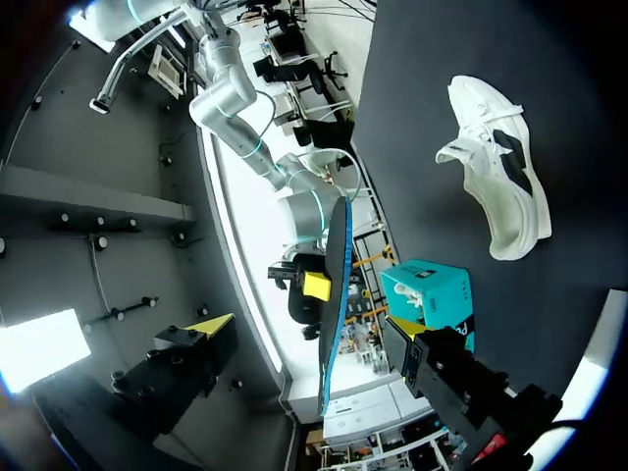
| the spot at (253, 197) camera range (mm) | 3399 |
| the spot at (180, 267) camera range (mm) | 2748 |
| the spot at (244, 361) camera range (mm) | 3044 |
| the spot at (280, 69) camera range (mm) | 2286 |
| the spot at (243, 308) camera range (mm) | 3010 |
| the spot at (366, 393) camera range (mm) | 2561 |
